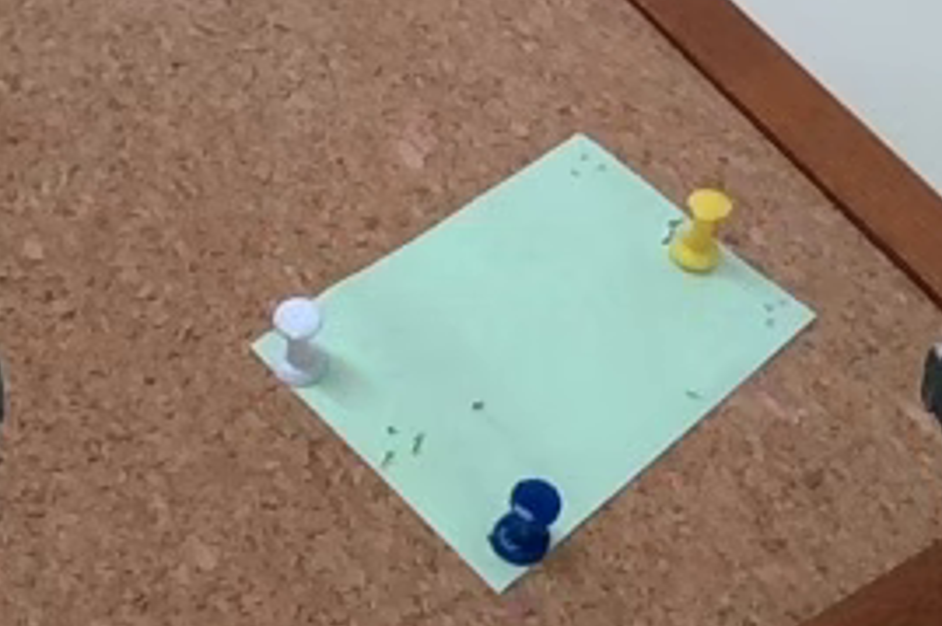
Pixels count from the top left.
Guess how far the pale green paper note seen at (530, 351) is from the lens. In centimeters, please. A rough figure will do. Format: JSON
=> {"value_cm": 20}
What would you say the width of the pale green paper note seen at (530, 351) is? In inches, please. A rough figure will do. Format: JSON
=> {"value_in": 2}
